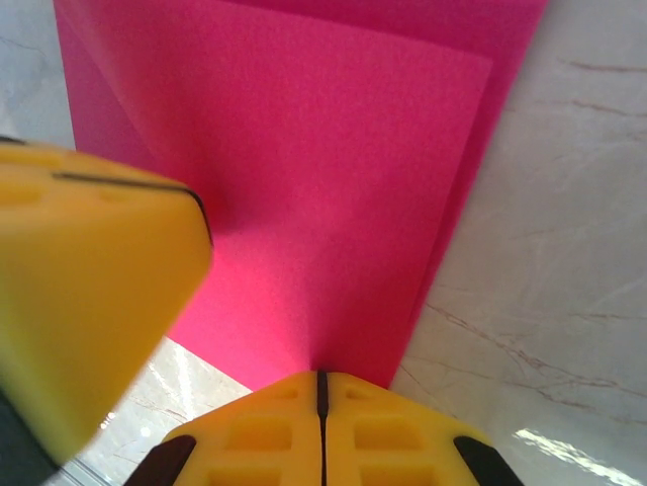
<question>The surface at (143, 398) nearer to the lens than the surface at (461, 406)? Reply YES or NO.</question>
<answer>NO</answer>
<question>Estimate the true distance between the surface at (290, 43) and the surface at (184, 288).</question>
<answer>Roughly 4.3 cm</answer>
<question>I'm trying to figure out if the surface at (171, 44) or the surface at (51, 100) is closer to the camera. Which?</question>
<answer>The surface at (171, 44)</answer>
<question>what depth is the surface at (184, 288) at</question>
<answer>Roughly 6.7 cm</answer>
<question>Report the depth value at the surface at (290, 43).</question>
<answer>Roughly 6.2 cm</answer>
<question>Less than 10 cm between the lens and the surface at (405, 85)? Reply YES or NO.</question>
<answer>YES</answer>
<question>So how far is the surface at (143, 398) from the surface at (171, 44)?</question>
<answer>Roughly 12.4 cm</answer>
